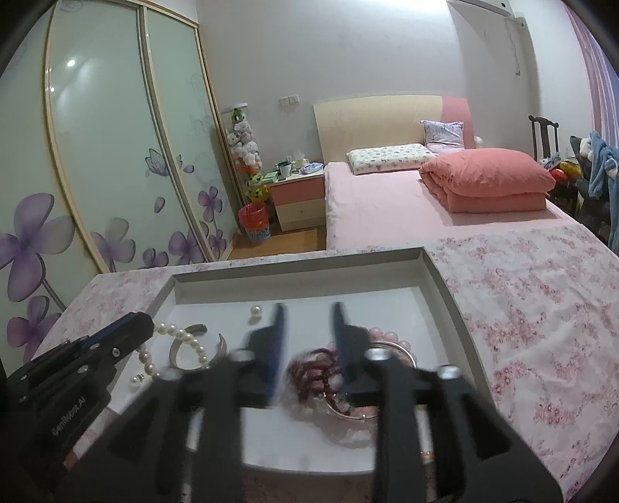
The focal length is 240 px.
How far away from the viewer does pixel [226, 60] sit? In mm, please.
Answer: Approximately 1548 millimetres.
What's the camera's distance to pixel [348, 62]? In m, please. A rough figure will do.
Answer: Roughly 1.53 metres from the viewpoint.
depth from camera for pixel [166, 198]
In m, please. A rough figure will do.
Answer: I'd say 1.25 metres.
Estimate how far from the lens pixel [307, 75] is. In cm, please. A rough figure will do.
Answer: The depth is 163 centimetres.
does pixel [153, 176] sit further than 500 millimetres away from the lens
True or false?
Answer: True.
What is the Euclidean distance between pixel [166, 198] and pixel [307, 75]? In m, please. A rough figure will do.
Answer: The distance is about 1.52 metres.
